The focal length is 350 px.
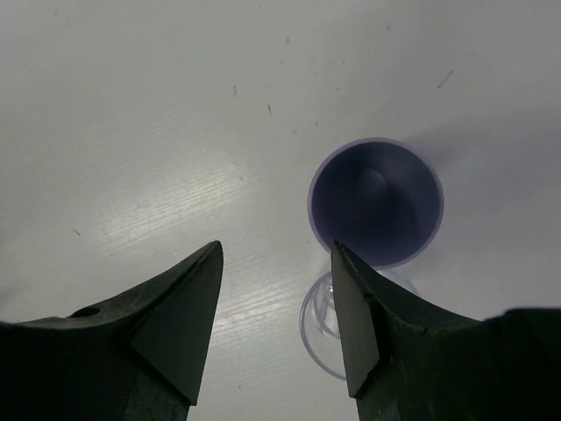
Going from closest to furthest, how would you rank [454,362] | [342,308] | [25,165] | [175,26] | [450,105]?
1. [454,362]
2. [342,308]
3. [450,105]
4. [175,26]
5. [25,165]

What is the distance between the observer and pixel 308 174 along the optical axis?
30.9cm

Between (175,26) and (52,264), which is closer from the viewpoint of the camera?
(175,26)

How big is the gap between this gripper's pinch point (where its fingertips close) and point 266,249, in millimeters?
173

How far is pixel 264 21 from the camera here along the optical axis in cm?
29.9

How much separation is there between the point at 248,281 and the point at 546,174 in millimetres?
274

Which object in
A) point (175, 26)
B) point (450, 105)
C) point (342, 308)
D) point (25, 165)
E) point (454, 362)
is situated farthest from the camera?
point (25, 165)

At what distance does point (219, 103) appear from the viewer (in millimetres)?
311

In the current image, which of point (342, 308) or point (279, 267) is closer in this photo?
point (342, 308)

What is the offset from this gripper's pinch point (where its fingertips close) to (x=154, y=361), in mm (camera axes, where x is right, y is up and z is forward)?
(-24, -16, -73)

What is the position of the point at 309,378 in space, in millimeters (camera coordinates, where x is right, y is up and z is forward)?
(22, -162, 328)

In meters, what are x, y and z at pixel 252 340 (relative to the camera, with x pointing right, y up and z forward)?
(-0.034, -0.127, 0.331)

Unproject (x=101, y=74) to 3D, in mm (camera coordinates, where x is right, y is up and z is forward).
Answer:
(-175, 126, 322)

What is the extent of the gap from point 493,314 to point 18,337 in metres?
0.346

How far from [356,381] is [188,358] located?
49 millimetres

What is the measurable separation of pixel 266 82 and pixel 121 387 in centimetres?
28.1

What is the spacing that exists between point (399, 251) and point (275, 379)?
198 mm

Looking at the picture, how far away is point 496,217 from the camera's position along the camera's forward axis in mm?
293

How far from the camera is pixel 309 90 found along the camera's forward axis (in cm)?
30.1

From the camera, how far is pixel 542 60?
27.7 cm

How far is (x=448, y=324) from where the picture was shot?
0.215 feet

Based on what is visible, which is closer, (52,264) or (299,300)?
(299,300)

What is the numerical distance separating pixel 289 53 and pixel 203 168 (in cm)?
12.8

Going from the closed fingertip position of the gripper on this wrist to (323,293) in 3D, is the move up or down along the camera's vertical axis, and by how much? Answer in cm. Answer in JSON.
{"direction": "down", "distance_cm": 5.9}

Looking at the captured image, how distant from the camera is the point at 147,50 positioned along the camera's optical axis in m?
0.314

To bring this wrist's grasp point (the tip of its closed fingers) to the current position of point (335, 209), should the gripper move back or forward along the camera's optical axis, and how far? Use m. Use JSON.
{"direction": "forward", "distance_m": 0.146}

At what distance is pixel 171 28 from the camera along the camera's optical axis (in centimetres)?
31.0
